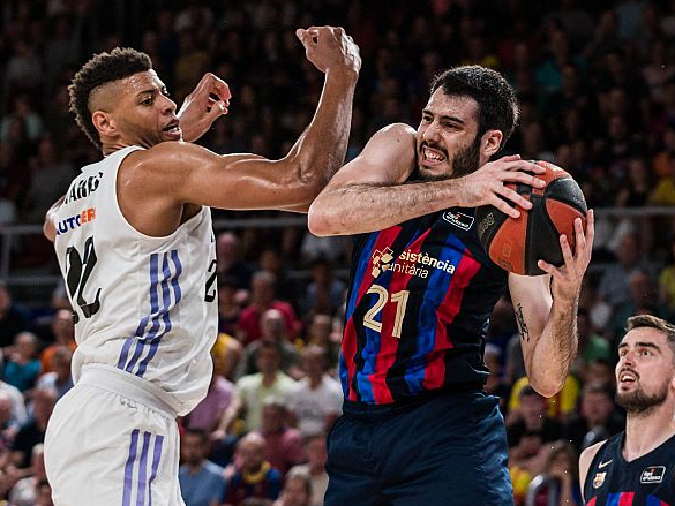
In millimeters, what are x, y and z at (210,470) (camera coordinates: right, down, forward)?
(-1056, 1815, 11789)

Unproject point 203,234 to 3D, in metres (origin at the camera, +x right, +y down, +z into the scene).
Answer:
(-0.53, -0.07, 5.62)

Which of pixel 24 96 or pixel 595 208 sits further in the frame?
pixel 24 96

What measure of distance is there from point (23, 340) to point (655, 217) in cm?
627

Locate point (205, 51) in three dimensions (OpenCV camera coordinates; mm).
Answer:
(-1632, -2506, 17580)

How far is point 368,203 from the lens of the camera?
4991 mm

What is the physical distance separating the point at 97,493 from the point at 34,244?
1155cm

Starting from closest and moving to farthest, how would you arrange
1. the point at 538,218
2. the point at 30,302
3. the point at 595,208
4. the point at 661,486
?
the point at 538,218, the point at 661,486, the point at 595,208, the point at 30,302

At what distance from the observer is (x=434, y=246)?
5385mm

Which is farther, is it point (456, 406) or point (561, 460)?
point (561, 460)

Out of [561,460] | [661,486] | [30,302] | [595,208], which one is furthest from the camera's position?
[30,302]

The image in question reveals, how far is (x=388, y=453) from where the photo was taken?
522 centimetres

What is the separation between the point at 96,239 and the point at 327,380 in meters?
6.84

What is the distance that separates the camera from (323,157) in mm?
5314

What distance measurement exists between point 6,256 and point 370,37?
4.91 meters

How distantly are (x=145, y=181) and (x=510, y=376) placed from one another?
23.0 ft

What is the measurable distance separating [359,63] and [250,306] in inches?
324

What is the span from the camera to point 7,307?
15.0 metres

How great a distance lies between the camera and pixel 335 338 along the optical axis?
12.8m

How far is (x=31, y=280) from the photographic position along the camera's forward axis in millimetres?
15646

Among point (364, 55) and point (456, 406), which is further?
point (364, 55)

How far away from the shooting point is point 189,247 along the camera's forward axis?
5528 millimetres

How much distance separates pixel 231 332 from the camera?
13640mm
